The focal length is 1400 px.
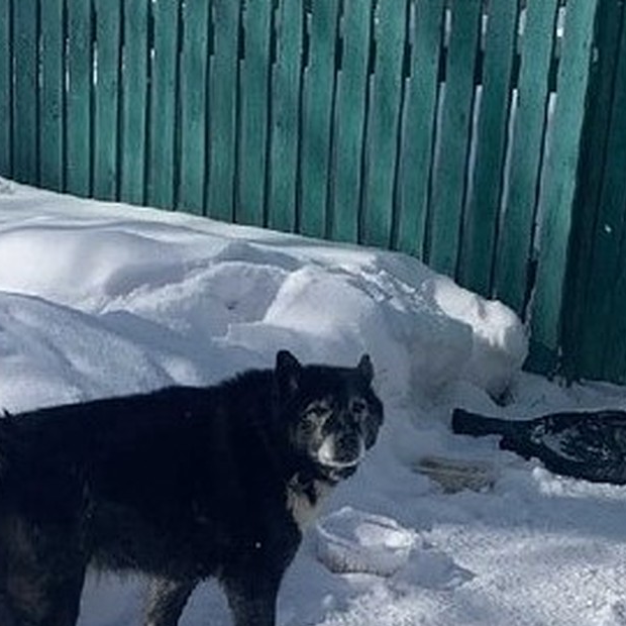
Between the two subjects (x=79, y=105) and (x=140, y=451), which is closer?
(x=140, y=451)

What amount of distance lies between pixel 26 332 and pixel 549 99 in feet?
8.94

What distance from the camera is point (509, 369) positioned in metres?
6.53

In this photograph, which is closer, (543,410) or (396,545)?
(396,545)

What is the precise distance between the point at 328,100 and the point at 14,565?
149 inches

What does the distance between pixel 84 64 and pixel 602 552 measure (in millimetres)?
3833

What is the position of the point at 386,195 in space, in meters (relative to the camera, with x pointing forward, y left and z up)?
(6.85, -0.35, 0.57)

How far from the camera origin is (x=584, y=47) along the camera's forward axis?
6284 mm

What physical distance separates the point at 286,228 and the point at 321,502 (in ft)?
10.4

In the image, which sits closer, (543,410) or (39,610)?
(39,610)

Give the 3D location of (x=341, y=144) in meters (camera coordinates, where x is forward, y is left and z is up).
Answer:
(6.86, -0.14, 0.82)

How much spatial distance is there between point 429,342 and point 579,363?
992 mm

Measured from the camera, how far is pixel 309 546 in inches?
193

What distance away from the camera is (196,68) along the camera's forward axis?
7101 millimetres

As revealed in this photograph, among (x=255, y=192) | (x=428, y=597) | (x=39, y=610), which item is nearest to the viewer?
(x=39, y=610)

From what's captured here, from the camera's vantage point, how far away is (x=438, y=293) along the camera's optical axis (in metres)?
6.59

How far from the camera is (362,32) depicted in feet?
22.0

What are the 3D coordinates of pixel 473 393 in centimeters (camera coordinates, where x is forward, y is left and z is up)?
(637, -72, -36)

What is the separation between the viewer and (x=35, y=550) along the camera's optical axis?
141 inches

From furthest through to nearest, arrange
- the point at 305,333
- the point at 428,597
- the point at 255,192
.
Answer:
the point at 255,192 > the point at 305,333 > the point at 428,597

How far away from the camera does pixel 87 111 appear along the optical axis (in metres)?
7.41

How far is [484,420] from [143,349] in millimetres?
1638

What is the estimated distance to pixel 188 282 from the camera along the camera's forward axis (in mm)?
5906
